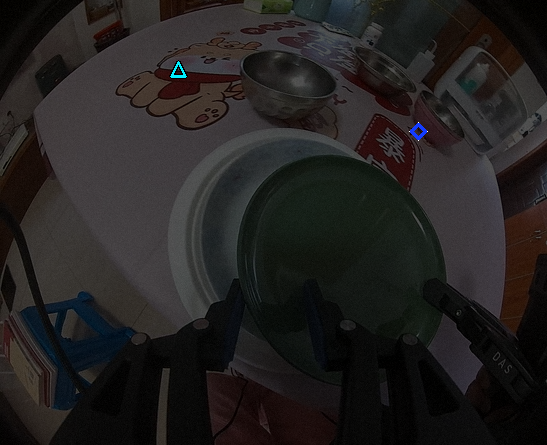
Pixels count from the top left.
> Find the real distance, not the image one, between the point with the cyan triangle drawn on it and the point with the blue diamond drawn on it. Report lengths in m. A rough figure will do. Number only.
0.44
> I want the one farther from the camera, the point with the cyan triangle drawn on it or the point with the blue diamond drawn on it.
point with the blue diamond drawn on it
